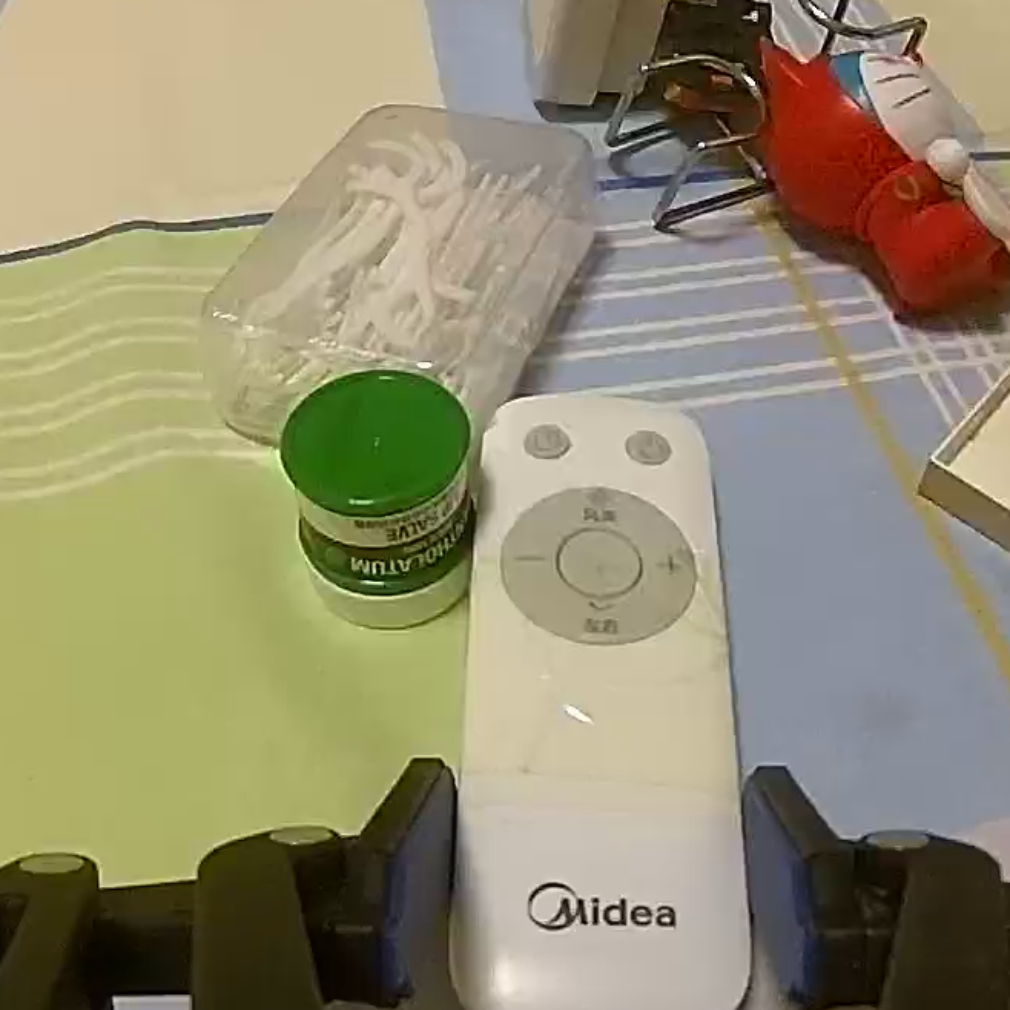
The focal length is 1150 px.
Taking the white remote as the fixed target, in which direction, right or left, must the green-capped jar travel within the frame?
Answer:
Right
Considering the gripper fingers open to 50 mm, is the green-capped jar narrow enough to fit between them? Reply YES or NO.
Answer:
YES
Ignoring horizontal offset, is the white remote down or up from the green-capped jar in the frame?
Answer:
Down
